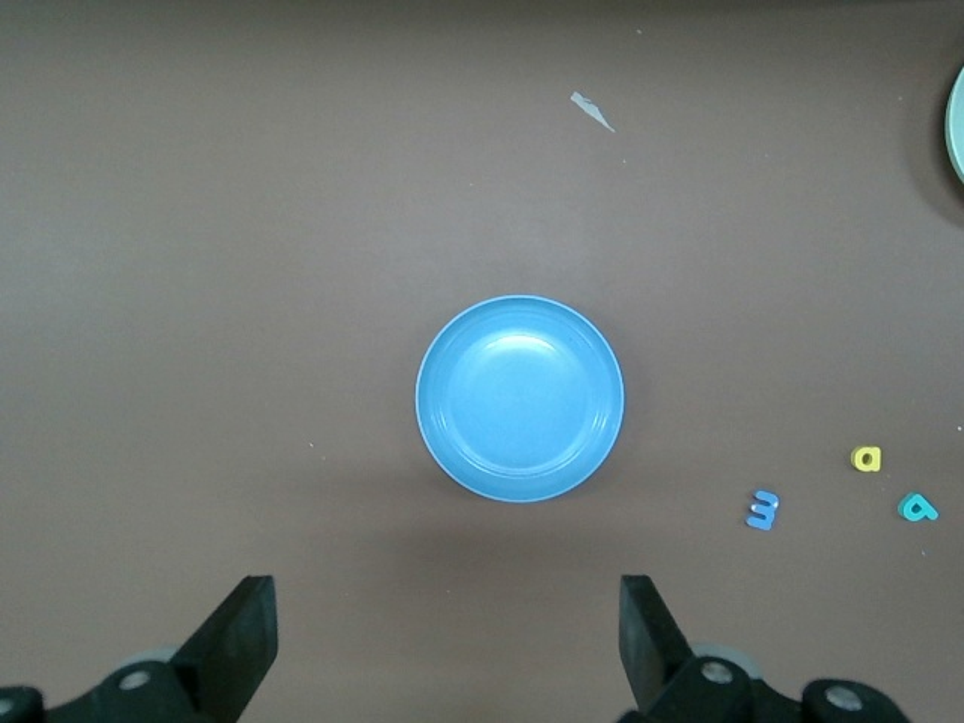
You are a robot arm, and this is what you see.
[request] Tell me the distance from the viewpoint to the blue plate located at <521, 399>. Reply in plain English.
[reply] Somewhere near 57.1cm.
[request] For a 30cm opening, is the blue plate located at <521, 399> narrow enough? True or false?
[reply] true
